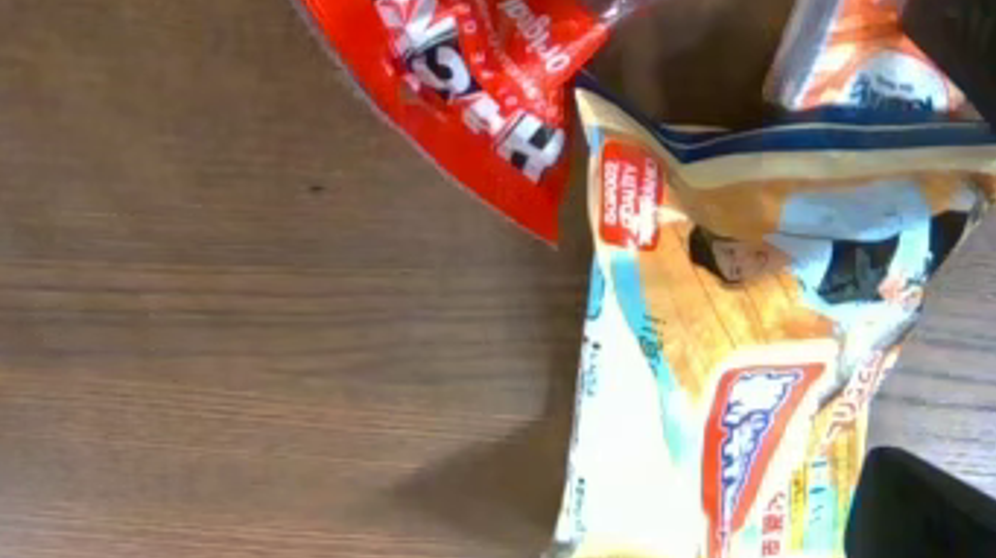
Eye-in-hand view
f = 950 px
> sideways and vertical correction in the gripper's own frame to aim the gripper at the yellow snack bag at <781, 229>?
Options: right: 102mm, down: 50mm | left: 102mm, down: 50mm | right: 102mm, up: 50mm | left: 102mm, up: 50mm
right: 102mm, down: 50mm
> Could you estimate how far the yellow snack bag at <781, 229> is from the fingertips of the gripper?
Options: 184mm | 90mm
184mm
